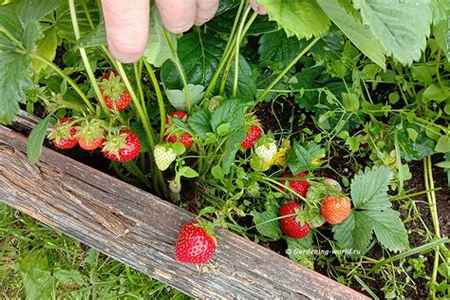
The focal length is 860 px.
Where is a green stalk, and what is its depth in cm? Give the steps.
Pixel: (145, 125)
Edge pixels: (120, 63), (165, 193)
Size in the image = sqrt((165 - 120)**2 + (193 - 63)**2) = 138 px
Physical size ~ 11.3 cm
Depth = focal length * physical size / size in the image = 860 * 11.3 / 138 = 70.4 cm
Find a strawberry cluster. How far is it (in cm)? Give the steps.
Pixel: (100, 128)
Edge pixels: (59, 148), (130, 101)
Size in the image = sqrt((130 - 59)**2 + (148 - 101)**2) = 85 px
Physical size ~ 6.3 cm
Depth = focal length * physical size / size in the image = 860 * 6.3 / 85 = 63.7 cm
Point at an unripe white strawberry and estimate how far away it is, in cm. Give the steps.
Pixel: (163, 156)
Edge pixels: (163, 143), (163, 170)
Size in the image = 170 - 143 = 27 px
Physical size ~ 2.0 cm
Depth = focal length * physical size / size in the image = 860 * 2.0 / 27 = 63.7 cm
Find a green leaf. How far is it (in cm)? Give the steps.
Pixel: (194, 60)
Edge pixels: (164, 85), (220, 39)
Size in the image = sqrt((220 - 164)**2 + (85 - 39)**2) = 72 px
Physical size ~ 5.9 cm
Depth = focal length * physical size / size in the image = 860 * 5.9 / 72 = 70.5 cm
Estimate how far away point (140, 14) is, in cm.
47.9
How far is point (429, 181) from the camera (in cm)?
77.9
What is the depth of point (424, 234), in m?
0.762
